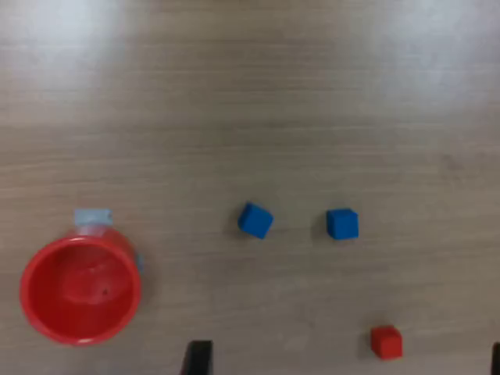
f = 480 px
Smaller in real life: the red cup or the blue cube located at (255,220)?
the blue cube
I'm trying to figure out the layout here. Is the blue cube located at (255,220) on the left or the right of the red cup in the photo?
right
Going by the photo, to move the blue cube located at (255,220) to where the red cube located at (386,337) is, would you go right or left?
right
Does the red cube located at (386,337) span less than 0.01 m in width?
no
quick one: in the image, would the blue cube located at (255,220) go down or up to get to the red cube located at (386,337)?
down
